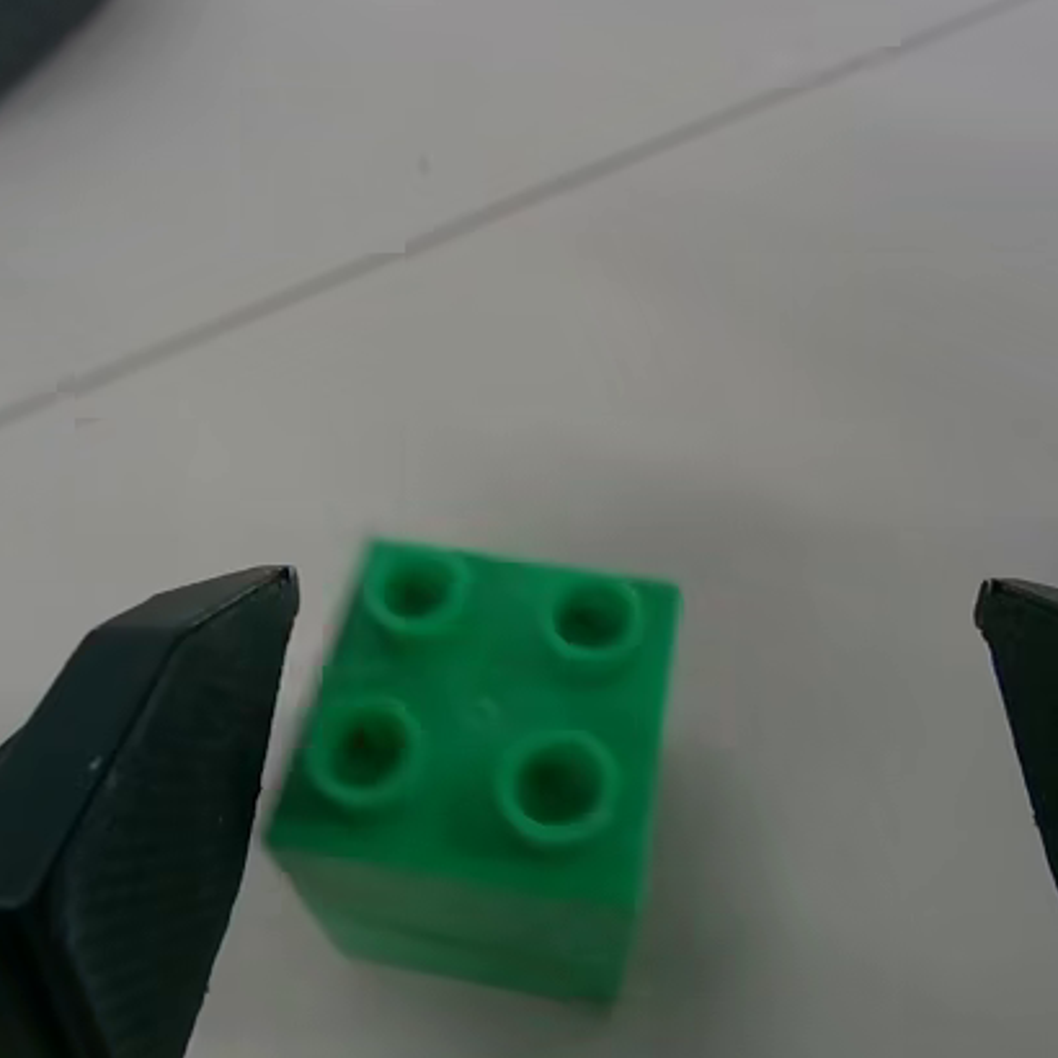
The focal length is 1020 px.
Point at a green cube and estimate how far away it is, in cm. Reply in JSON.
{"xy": [486, 765], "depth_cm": 8.9}
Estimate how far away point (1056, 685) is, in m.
0.09
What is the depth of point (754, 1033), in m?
0.10
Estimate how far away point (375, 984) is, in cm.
10.4
